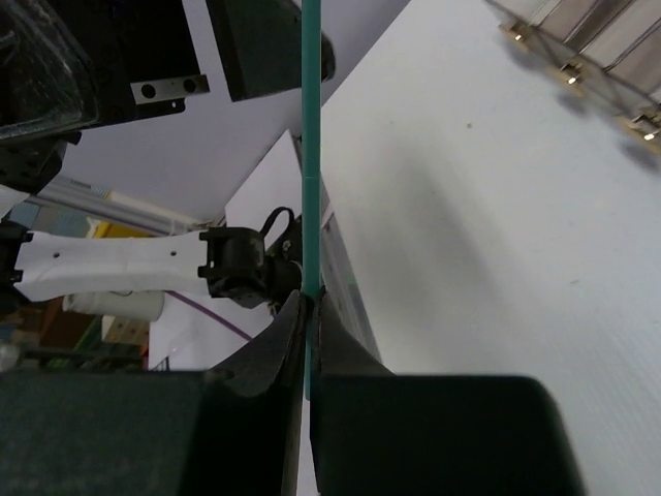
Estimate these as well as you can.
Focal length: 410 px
In the comparison between point (x=174, y=357) and point (x=112, y=99), the closer to the camera is point (x=112, y=99).
Measured from the camera, point (x=475, y=155) sits behind point (x=116, y=47) by 0.243 meters.
The depth of point (x=570, y=120) is 0.348 meters.
Point (x=468, y=307) lies at roughly 0.378 meters from the camera.
Point (x=529, y=318) appears at a camera distance of 0.334 meters.
From point (x=570, y=120) to point (x=529, y=318) it is 0.176 meters.
The distance from point (x=112, y=99) to point (x=475, y=155) is 0.344 meters.
